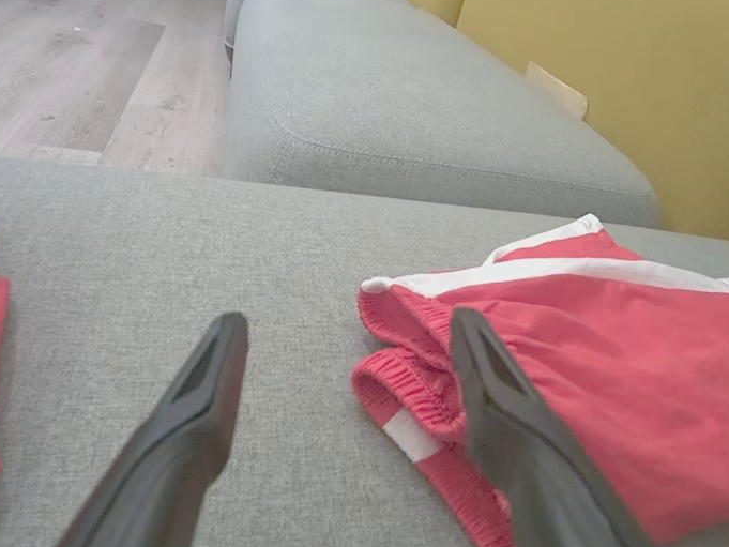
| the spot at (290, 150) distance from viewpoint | 57.4 cm |
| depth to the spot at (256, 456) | 18.3 cm |
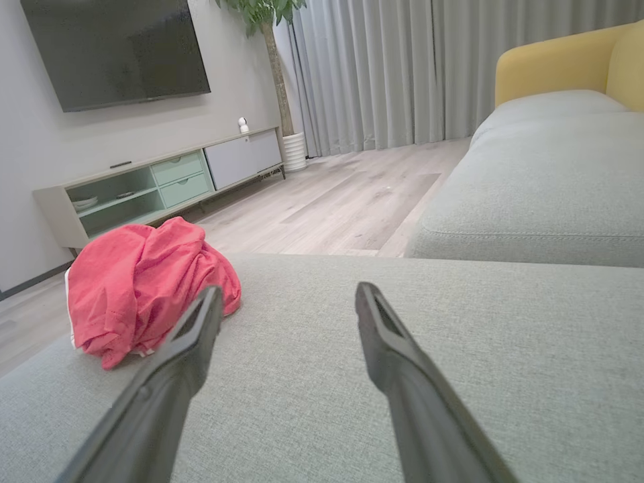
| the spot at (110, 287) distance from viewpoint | 29.4 cm |
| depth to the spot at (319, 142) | 422.6 cm |
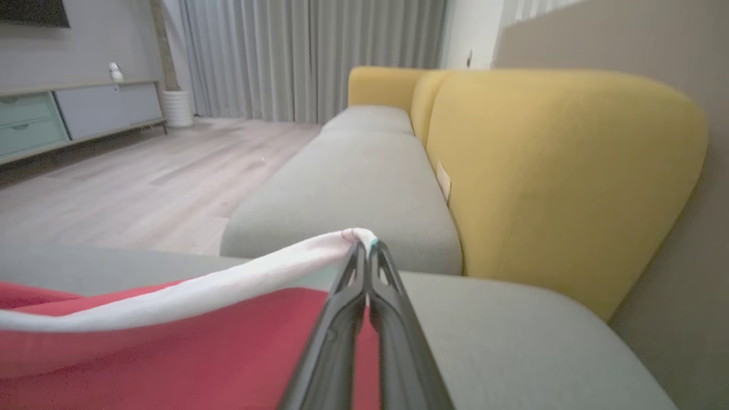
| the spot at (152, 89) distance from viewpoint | 246.2 cm |
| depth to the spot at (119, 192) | 152.5 cm |
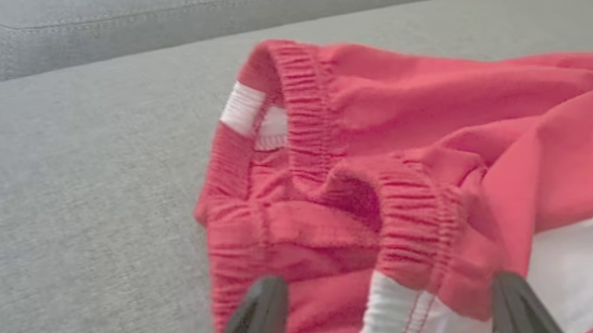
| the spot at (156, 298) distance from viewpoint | 17.9 cm |
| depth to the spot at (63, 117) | 28.7 cm |
